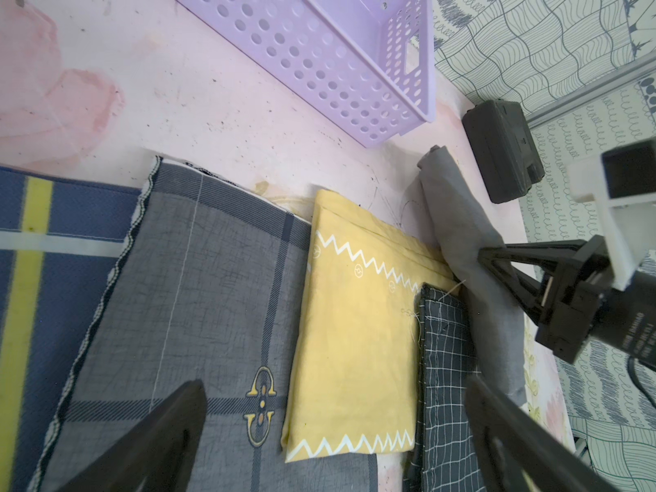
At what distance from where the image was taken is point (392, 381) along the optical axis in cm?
25.0

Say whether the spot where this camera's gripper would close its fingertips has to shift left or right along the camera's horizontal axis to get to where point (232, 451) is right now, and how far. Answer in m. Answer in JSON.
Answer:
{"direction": "left", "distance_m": 0.058}

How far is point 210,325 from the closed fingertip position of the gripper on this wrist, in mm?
104

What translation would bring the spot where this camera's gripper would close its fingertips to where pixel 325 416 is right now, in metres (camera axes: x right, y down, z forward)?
(-0.004, 0.064, 0.102)

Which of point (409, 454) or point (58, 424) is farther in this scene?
point (409, 454)

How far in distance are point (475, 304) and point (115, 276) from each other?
0.327 m

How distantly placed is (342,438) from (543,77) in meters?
0.774

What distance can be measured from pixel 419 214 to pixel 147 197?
12.16 inches

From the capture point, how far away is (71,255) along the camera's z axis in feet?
0.485

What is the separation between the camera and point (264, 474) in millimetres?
172

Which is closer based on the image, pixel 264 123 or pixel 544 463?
pixel 544 463

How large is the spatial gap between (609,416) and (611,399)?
3.3cm

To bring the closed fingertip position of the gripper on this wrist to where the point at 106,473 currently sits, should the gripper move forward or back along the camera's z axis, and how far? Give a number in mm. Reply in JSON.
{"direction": "back", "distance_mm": 34}

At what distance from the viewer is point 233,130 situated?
0.750 feet

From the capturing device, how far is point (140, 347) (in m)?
0.148

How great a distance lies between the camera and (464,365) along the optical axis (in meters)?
0.326

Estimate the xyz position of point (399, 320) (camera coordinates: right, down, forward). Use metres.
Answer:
(0.070, 0.068, 0.268)

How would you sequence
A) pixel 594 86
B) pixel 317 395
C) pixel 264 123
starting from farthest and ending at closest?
1. pixel 594 86
2. pixel 264 123
3. pixel 317 395

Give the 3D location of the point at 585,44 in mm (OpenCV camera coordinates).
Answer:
(507, -373, 518)

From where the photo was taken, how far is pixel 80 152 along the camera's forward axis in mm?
167

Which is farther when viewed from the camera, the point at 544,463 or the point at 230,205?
the point at 230,205

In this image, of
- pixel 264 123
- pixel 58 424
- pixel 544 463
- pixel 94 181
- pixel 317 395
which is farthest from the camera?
pixel 264 123

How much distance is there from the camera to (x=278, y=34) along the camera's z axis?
22.4 cm

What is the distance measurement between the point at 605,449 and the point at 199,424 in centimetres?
83.3

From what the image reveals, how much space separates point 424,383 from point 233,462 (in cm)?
18.7

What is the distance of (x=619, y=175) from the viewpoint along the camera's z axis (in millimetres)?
181

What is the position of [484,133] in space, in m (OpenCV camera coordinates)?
(0.304, -0.204, 0.519)
